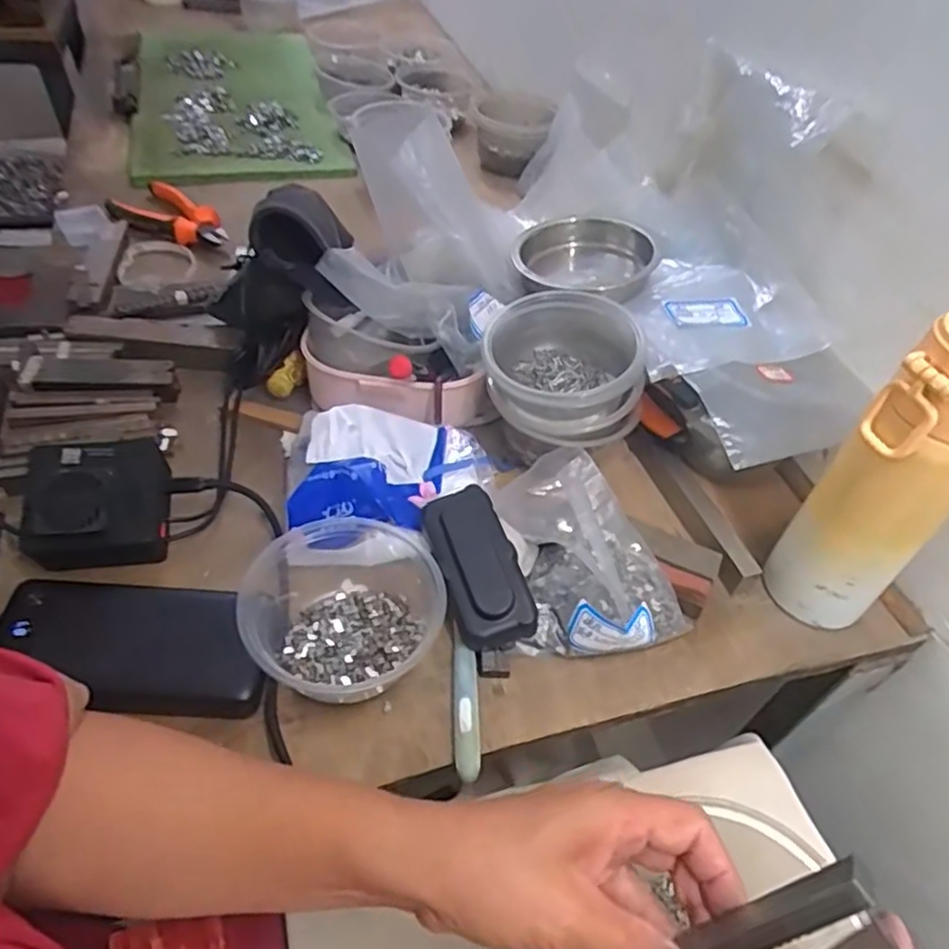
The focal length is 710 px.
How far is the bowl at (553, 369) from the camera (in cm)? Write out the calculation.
Opposite edges: (484, 368), (645, 368)
Real size ≈ 12.1 cm
Size in pixels = 645 - 484 = 161 px
Depth = focal length · real size / size in pixels = 710 · 12.1 / 161 = 53.4 cm
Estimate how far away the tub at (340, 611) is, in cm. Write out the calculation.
Opposite edges: (235, 611), (445, 611)
Real size ≈ 12.8 cm
Size in pixels = 445 - 235 = 210 px
Depth = focal length · real size / size in pixels = 710 · 12.8 / 210 = 43.3 cm
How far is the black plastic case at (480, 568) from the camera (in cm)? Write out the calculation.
Opposite edges: (451, 494), (507, 647)
Real size ≈ 10.5 cm
Size in pixels = √((507 - 451)² + (647 - 494)²) = 163 px
Depth = focal length · real size / size in pixels = 710 · 10.5 / 163 = 45.7 cm
